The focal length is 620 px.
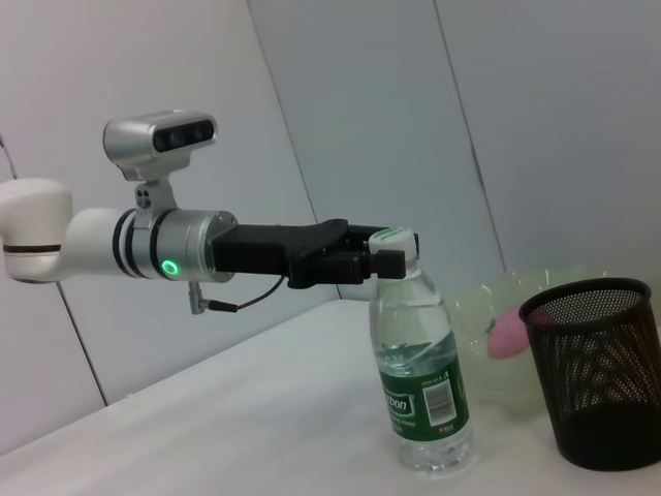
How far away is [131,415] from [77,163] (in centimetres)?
35.1

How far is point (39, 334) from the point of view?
2.763 ft

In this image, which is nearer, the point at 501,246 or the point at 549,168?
the point at 549,168

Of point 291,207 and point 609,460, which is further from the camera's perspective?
point 291,207

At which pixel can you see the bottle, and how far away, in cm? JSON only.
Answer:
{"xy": [422, 381], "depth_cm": 44.8}

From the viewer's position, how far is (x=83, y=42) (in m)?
0.874

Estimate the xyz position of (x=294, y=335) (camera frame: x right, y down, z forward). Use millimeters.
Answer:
(-63, 128, 930)

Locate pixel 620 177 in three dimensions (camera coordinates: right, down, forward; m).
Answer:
(0.256, -0.065, 0.572)

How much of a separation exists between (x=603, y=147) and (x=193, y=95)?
0.611 metres

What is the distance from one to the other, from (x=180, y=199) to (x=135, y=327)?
0.198 metres

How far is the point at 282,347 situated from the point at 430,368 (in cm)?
46.9

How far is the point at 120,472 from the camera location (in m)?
0.639

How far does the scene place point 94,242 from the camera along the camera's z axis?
0.517m

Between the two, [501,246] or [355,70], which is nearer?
[501,246]

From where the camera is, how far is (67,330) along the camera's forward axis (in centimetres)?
86.0

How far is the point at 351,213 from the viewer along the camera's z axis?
95.4 centimetres

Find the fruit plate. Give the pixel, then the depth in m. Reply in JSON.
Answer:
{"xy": [477, 316], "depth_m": 0.667}

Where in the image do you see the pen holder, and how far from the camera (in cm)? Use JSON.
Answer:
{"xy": [599, 375], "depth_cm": 39.2}

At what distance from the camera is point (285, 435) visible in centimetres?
60.7

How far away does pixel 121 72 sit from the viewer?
0.900m
